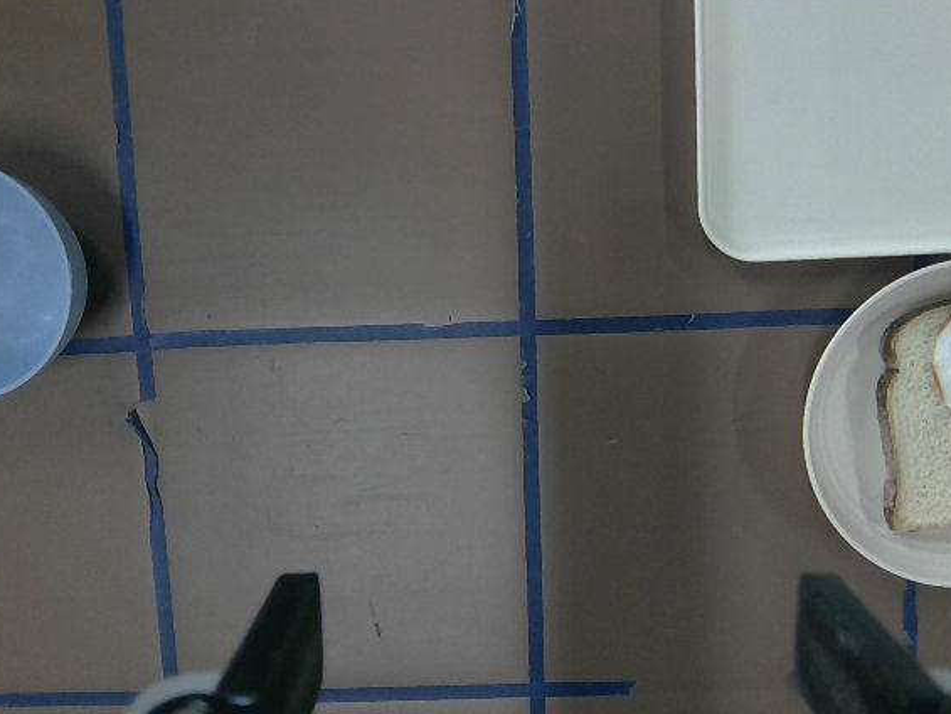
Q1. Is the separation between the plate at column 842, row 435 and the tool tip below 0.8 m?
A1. yes

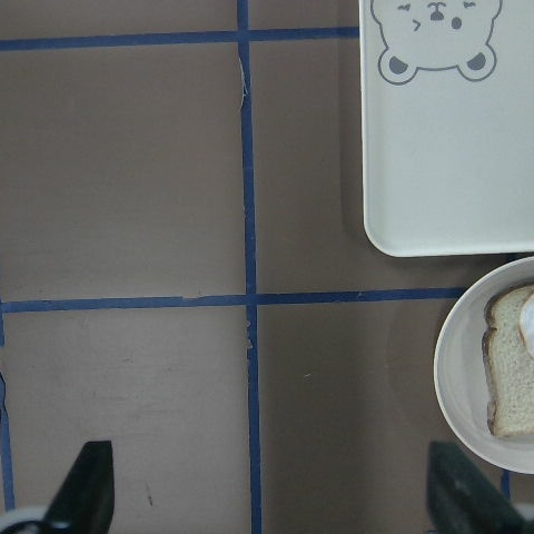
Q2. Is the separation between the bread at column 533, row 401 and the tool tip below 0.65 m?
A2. yes

